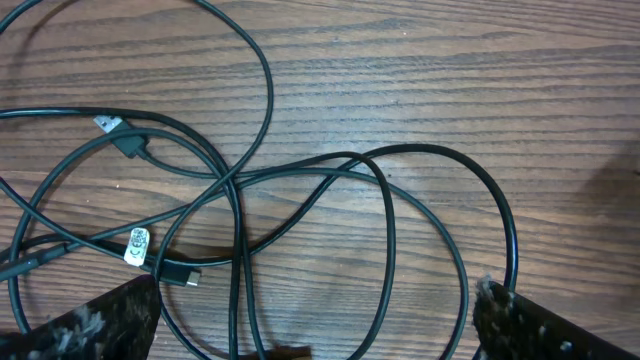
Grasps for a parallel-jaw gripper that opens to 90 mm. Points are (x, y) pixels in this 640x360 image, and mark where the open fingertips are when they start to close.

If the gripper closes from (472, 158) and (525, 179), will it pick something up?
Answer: No

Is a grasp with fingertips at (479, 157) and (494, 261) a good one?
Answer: Yes

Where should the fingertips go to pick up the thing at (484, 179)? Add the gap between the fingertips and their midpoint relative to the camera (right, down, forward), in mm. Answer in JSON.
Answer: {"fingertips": [[466, 188], [518, 211]], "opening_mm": 37, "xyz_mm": [105, 12, 197]}

